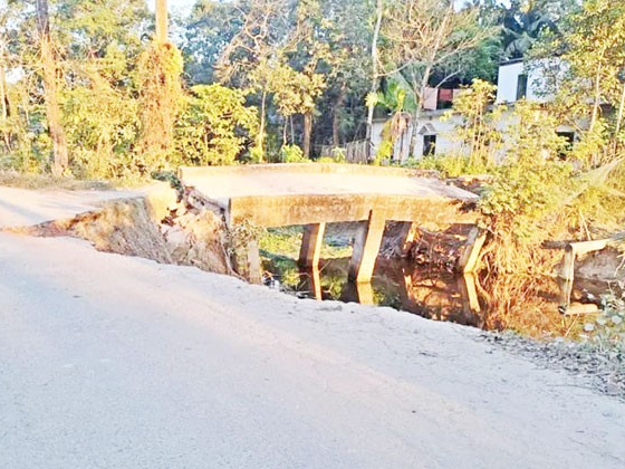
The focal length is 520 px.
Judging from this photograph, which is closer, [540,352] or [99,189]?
[540,352]

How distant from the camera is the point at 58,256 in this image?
195 inches

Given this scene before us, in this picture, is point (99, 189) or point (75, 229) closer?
point (75, 229)

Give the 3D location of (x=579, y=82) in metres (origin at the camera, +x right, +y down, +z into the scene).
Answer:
(7.28, -4.16, 14.53)

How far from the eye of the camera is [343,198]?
30.1ft

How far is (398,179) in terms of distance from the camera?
39.3 ft

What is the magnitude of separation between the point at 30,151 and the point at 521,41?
2082cm

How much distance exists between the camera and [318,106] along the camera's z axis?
78.8 ft

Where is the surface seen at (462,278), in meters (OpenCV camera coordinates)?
(3.12, 0.92, 11.01)

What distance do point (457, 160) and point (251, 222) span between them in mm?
8015

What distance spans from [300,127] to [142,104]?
13291mm

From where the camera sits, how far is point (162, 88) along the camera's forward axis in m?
12.1

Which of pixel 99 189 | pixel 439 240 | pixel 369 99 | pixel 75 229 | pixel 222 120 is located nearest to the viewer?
pixel 75 229

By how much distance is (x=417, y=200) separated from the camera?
32.4ft

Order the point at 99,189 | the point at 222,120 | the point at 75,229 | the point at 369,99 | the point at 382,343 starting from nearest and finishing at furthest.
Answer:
the point at 382,343 < the point at 75,229 < the point at 99,189 < the point at 222,120 < the point at 369,99

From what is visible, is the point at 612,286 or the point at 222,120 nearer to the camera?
the point at 612,286

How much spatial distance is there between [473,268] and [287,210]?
4.71m

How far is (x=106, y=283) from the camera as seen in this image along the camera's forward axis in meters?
4.24

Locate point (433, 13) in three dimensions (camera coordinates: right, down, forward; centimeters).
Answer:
(432, -789, 1890)

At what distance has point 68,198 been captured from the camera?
331 inches

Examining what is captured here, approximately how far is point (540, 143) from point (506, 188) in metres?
1.25

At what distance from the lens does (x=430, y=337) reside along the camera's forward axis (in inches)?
139

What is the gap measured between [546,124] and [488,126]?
3.24m
